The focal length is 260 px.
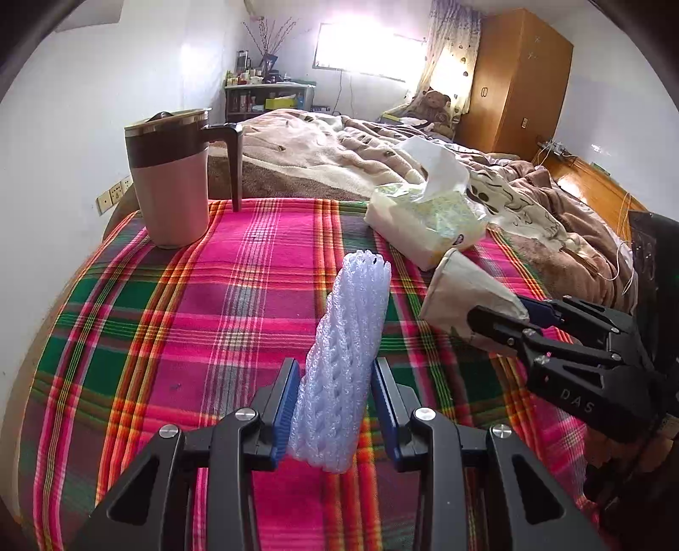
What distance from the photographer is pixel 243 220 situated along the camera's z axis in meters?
0.267

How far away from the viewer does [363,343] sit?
0.113 m

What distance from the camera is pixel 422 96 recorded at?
1727 millimetres

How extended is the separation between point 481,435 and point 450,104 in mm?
2667

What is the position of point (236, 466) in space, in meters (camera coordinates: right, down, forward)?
(-0.026, 0.043, 0.054)

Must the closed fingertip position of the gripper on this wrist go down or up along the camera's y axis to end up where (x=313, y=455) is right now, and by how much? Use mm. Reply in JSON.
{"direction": "down", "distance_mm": 25}

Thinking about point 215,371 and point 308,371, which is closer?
point 308,371

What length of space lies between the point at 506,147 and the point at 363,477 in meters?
2.191

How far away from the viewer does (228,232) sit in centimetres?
24.9

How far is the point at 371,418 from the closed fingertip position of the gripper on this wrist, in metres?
0.046

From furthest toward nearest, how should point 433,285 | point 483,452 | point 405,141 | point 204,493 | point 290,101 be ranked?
point 290,101 > point 405,141 > point 433,285 > point 204,493 > point 483,452

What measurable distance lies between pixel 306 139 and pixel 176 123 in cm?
64.4

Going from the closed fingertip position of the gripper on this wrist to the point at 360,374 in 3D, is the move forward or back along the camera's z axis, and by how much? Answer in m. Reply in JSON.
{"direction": "back", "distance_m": 0.025}

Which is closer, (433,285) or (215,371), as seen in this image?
(215,371)

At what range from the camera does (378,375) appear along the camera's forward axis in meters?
0.102

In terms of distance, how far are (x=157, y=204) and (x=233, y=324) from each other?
0.140 m

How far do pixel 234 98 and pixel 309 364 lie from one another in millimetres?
2390

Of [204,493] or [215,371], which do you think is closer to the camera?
[204,493]

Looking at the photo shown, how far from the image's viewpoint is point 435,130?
1.832 m

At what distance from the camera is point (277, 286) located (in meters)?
0.207

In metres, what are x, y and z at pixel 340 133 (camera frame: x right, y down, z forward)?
(0.015, -0.638, 0.872)

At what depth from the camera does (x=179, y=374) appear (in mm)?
141

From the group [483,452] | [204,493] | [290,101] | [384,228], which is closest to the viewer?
[483,452]

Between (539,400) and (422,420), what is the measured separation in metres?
0.176

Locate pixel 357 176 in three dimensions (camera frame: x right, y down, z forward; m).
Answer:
(0.047, -0.278, 0.553)

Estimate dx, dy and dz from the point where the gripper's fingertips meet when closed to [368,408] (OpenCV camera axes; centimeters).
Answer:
(1.9, 3.3, 1.8)

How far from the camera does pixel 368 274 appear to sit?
134 millimetres
